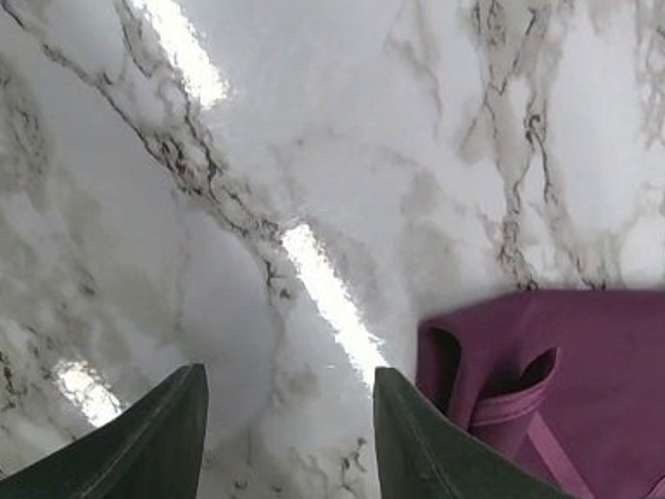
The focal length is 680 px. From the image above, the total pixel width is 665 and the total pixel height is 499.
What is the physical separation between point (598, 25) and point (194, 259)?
0.155 metres

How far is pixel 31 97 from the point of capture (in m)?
0.184

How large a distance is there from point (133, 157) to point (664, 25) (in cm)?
18.4

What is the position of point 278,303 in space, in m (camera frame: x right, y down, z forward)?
(-0.018, 0.018, 0.221)

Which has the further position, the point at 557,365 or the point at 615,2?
the point at 557,365

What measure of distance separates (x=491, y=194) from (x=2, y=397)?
6.75 inches

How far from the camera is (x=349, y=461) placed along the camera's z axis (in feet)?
0.805

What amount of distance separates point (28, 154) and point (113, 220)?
1.14 inches

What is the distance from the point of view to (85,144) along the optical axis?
191 mm

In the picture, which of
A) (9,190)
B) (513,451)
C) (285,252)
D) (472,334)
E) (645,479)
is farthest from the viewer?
(645,479)

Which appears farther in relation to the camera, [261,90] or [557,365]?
[557,365]

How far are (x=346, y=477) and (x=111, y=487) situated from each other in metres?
0.178

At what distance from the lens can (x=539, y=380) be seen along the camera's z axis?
0.251 m

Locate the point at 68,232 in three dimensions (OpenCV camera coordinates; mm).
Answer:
(-77, -5, 195)

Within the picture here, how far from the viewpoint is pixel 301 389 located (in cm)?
23.2

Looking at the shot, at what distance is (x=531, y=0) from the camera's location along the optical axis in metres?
0.223

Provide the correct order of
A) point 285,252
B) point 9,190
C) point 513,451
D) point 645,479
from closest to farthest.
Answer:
point 9,190 < point 285,252 < point 513,451 < point 645,479

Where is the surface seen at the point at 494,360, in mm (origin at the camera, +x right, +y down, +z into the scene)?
(59, 41, 246)

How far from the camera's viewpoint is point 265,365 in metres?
0.225

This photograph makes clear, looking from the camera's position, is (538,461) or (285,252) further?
(538,461)

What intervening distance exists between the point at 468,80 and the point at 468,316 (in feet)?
0.265

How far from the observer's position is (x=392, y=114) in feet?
0.713

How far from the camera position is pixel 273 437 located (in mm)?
233
